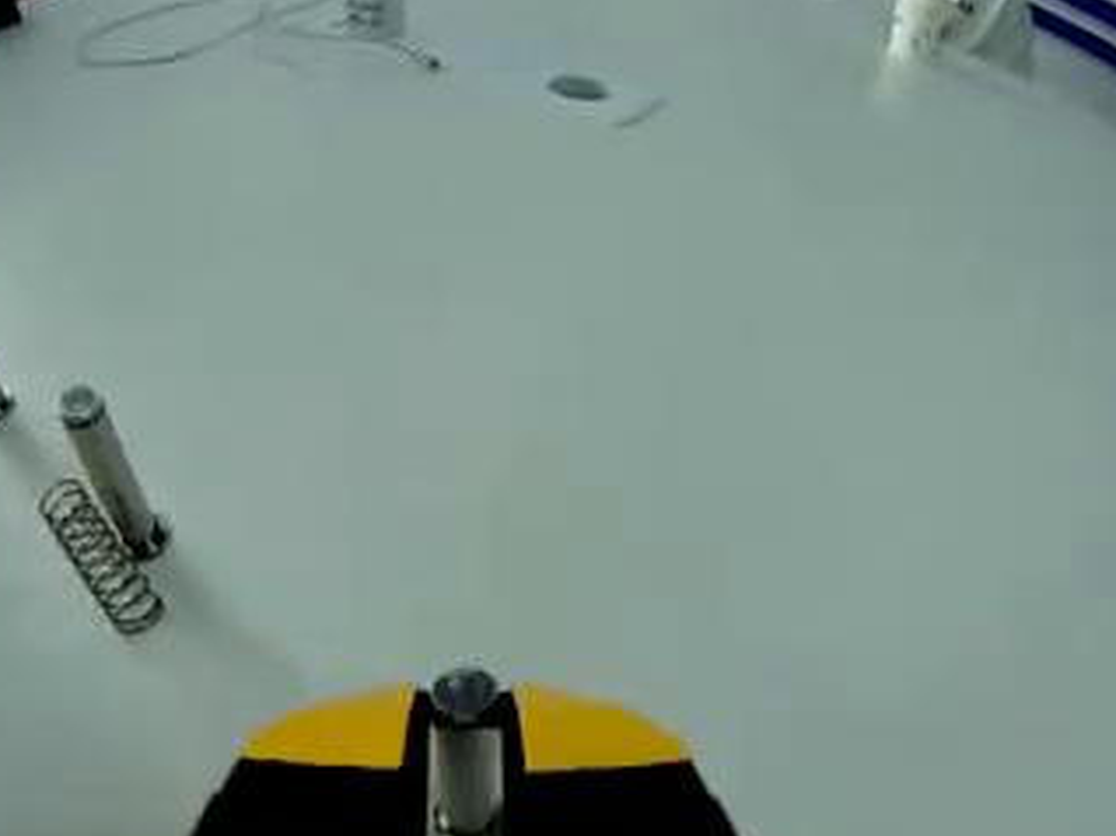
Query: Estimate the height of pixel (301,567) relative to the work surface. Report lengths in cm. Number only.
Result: 0.0
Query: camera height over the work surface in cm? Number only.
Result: 17.5
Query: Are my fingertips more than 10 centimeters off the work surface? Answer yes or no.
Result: no
